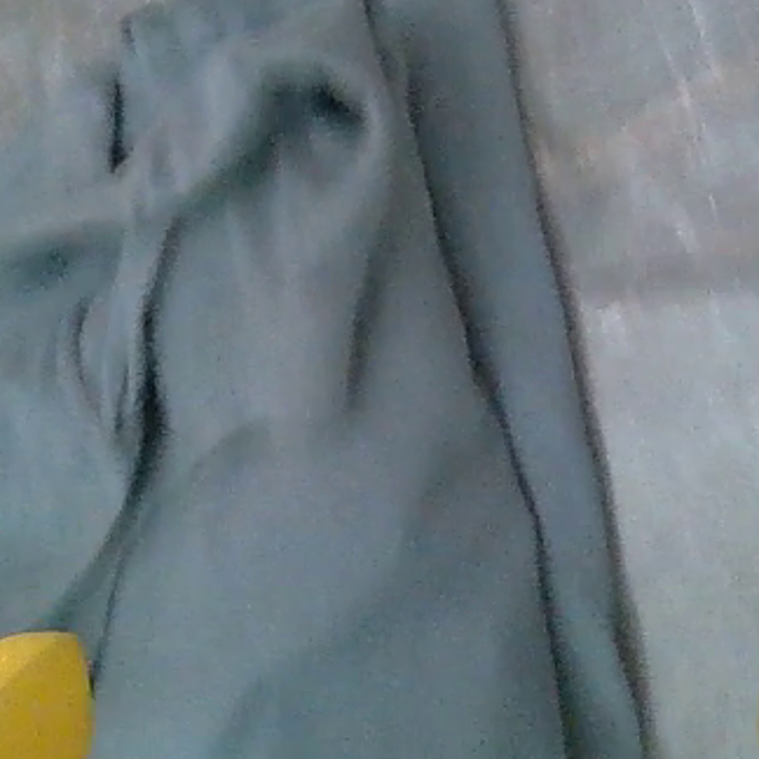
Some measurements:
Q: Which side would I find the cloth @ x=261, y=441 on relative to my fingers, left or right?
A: left
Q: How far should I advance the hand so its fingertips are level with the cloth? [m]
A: 0.124
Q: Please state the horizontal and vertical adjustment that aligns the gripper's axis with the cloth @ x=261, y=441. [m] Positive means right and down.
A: [-0.041, 0.051]
